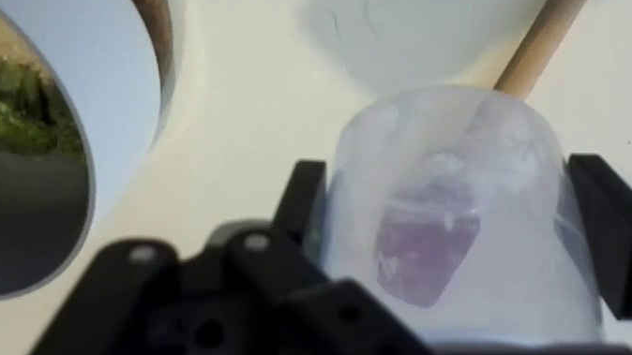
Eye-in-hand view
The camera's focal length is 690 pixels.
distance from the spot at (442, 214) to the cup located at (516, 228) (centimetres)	1.4
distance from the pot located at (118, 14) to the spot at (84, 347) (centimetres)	28.4
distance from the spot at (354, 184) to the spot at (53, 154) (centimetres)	33.9
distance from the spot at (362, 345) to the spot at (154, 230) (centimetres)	42.4
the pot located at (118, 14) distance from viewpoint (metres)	0.349
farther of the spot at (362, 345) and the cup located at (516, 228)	cup located at (516, 228)
